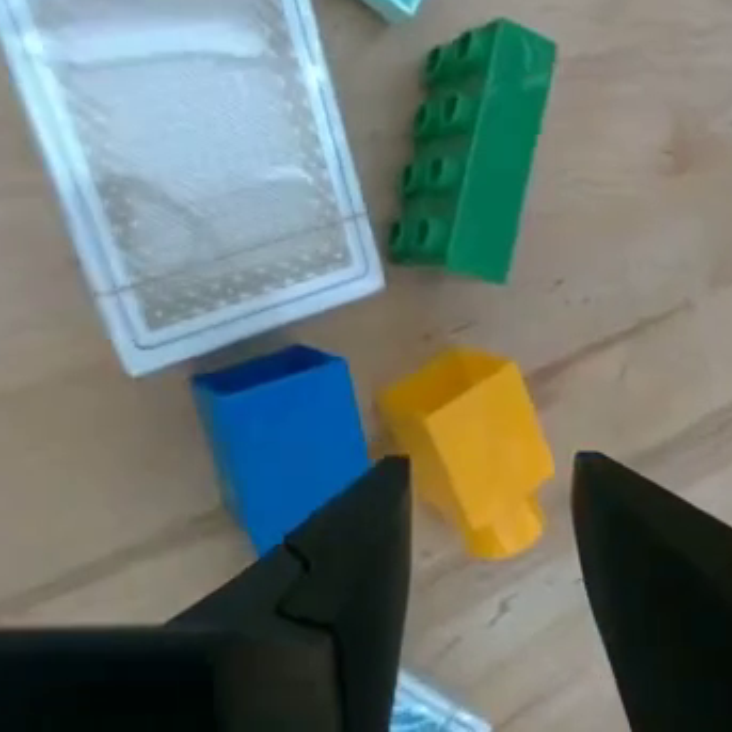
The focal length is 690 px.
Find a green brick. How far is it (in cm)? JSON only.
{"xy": [470, 150], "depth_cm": 17.0}
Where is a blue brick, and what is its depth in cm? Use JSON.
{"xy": [282, 438], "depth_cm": 15.6}
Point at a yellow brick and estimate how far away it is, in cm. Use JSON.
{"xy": [468, 444], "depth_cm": 18.1}
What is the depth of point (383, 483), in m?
0.09
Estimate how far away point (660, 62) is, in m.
0.24
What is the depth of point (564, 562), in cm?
24.6
